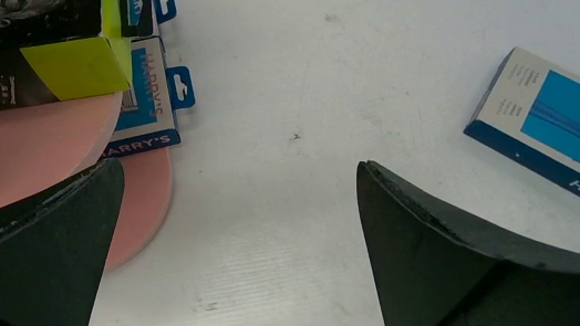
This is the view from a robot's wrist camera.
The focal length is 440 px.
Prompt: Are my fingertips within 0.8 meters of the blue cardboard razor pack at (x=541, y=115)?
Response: Yes

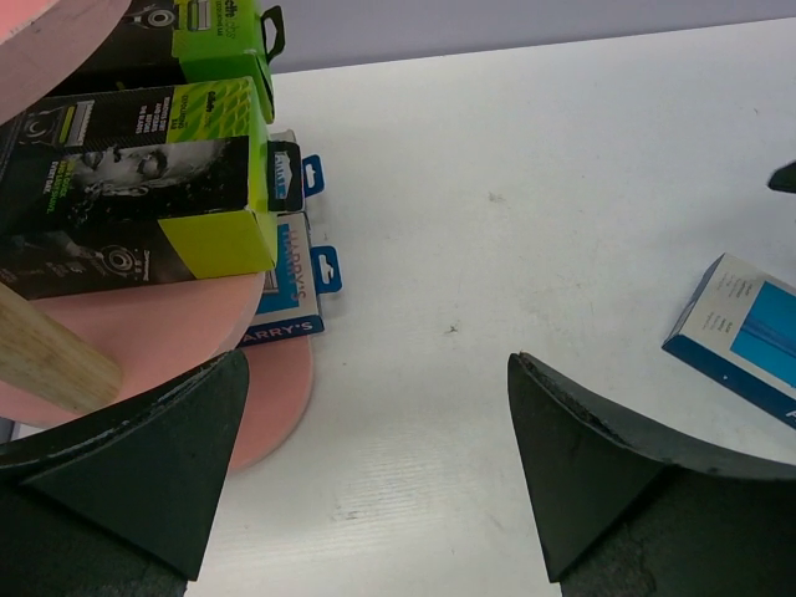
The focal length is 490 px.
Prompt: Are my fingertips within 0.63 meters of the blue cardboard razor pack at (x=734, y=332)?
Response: Yes

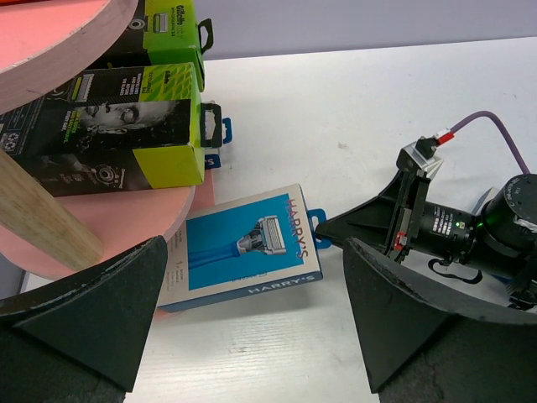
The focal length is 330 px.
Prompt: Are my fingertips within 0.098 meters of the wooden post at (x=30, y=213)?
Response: No

